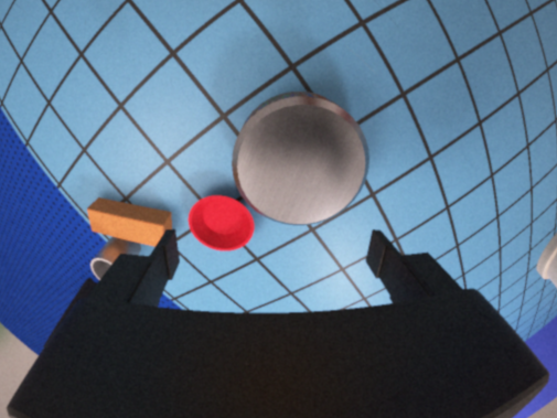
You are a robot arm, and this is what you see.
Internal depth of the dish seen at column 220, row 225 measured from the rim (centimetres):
1.1 cm
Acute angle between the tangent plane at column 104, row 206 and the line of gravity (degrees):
1°
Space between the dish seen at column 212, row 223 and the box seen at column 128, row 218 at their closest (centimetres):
1.8 cm
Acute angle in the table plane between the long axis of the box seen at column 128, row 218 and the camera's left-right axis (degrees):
10°
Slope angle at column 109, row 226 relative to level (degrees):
0°
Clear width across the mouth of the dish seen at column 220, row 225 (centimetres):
4.7 cm
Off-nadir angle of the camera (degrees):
31°
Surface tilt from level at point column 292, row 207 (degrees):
0°
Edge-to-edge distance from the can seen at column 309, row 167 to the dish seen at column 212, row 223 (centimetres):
1.2 cm
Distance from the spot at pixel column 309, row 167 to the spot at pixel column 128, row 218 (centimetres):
14.6 cm
